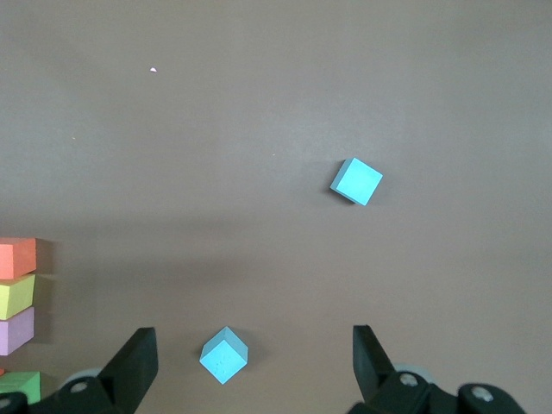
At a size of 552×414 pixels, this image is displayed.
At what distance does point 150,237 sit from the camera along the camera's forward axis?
0.612m

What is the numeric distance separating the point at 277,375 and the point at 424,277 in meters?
0.345

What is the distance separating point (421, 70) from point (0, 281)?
812mm

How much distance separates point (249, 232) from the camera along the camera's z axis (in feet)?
2.029

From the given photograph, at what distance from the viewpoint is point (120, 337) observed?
0.628 m

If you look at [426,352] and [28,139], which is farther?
[426,352]

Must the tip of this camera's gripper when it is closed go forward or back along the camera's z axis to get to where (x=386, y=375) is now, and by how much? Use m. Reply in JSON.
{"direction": "back", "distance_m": 0.051}

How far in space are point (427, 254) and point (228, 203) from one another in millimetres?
391

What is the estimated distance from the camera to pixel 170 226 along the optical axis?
61.1 centimetres

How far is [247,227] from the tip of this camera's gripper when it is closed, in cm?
45.7

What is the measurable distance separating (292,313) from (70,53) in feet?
2.013

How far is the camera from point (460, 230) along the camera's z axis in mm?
636

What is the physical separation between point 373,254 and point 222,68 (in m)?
0.438

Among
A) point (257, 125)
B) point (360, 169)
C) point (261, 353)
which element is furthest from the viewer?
point (261, 353)

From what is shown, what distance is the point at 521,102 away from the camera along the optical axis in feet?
2.016

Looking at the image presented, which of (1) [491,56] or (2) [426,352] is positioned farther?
(2) [426,352]

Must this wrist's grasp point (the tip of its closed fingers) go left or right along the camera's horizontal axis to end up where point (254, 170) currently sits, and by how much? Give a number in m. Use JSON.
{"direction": "left", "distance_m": 0.033}

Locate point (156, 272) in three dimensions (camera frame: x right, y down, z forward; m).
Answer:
(-0.226, 0.118, 0.618)

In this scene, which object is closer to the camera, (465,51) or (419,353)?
(465,51)

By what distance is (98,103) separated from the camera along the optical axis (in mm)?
584

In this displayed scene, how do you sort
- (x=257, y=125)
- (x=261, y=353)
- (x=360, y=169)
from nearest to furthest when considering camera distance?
(x=360, y=169), (x=257, y=125), (x=261, y=353)

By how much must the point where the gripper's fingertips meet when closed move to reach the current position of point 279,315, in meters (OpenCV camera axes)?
(0.013, 0.144, 0.473)

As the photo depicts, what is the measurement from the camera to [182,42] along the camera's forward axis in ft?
1.900

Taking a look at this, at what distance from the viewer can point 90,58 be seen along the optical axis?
575mm

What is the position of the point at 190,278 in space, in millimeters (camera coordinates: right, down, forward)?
(-164, 130, 622)

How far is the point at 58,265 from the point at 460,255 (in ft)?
2.486

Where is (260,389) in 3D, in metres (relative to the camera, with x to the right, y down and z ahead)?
(-0.034, 0.356, 0.651)
